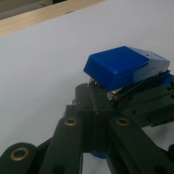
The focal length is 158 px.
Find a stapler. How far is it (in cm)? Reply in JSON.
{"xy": [122, 67], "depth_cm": 8.1}
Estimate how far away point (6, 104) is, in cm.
15.8
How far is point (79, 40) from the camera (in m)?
0.244
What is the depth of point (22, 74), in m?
0.188
